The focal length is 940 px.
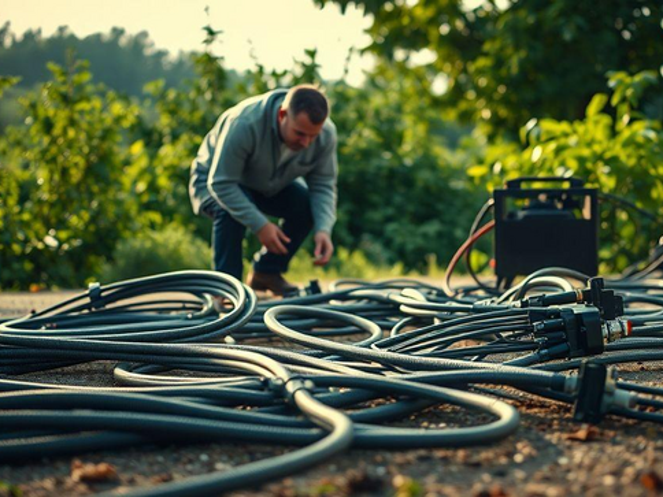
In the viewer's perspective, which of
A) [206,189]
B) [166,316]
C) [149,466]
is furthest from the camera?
[206,189]

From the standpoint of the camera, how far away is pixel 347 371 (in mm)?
2281

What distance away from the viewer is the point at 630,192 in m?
6.44

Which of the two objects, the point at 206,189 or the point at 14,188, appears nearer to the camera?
the point at 206,189

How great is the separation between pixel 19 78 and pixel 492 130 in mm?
6165

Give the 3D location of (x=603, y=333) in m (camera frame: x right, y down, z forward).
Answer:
(0.69, 0.22, 2.34)

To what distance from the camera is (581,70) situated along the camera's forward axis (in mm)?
10260

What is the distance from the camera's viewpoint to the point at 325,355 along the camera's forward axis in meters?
2.74

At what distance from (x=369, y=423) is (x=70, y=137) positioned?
5.71 m

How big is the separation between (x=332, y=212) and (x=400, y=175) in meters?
4.54

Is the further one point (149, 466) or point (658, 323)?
point (658, 323)

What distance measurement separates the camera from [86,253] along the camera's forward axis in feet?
23.2

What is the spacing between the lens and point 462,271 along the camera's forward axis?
7808 mm

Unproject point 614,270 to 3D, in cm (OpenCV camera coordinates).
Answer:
(210, 16, 685)

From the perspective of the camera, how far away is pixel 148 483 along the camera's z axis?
1.69 meters

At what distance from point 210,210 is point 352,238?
12.9ft

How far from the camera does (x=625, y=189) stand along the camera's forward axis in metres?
6.43

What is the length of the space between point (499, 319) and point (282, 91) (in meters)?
2.44

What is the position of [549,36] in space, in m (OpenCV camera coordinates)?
(2.45, -2.38, 10.38)

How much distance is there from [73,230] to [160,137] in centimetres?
169

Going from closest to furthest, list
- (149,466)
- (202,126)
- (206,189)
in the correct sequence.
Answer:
(149,466) → (206,189) → (202,126)

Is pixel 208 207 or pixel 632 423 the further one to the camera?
pixel 208 207

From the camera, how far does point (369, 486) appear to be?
1.59 meters
